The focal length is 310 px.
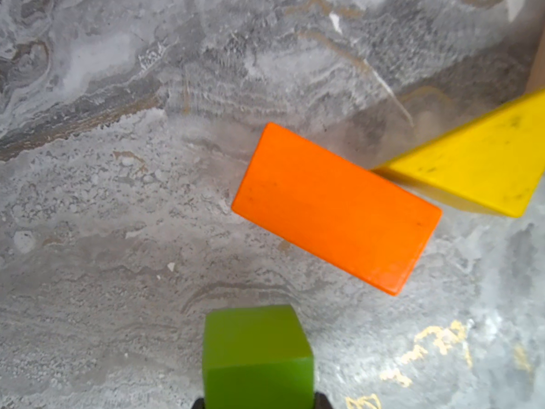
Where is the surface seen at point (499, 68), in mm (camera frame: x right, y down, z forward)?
(80, -44, 117)

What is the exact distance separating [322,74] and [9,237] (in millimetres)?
147

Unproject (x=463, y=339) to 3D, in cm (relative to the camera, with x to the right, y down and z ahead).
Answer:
(7.6, 5.1, 12.1)

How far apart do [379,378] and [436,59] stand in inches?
4.60

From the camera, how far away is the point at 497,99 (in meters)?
0.117

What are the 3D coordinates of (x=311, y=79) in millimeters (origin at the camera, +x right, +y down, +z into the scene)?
(14, -43, 121)

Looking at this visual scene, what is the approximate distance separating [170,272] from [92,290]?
37 mm

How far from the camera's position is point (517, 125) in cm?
9.1

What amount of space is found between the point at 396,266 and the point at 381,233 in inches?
0.42

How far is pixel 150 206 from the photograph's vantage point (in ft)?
0.416

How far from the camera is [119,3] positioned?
0.124 m

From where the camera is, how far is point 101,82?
0.125m

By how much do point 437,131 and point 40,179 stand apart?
0.161 meters

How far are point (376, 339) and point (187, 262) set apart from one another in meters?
0.084

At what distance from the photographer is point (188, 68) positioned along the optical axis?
0.123 m

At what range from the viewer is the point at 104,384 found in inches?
5.19

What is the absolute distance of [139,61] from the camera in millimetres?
124

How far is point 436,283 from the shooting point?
121 millimetres

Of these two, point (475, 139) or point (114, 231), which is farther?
point (114, 231)

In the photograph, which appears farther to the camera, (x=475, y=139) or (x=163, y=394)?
(x=163, y=394)
